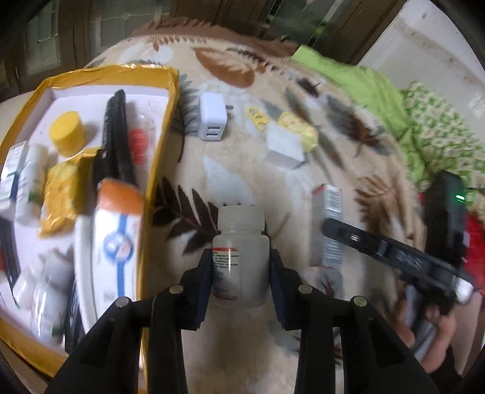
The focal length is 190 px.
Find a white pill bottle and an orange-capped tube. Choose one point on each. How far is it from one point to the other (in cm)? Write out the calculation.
White pill bottle: pixel (241, 242), depth ≈ 10.2 cm
Orange-capped tube: pixel (118, 230), depth ≈ 9.0 cm
Gap in the image plane ≈ 7.1 cm
Depth gap = 10.2 − 9.0 = 1.2 cm
Total distance = √(gap in the image plane² + depth gap²) = √(7.1² + 1.2²) = 7.2 cm
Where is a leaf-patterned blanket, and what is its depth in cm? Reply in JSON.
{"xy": [242, 170], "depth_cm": 19.8}
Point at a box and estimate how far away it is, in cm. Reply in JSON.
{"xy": [332, 204], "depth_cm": 19.3}
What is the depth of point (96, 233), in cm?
8.5
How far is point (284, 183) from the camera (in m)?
0.21
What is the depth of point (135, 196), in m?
0.10
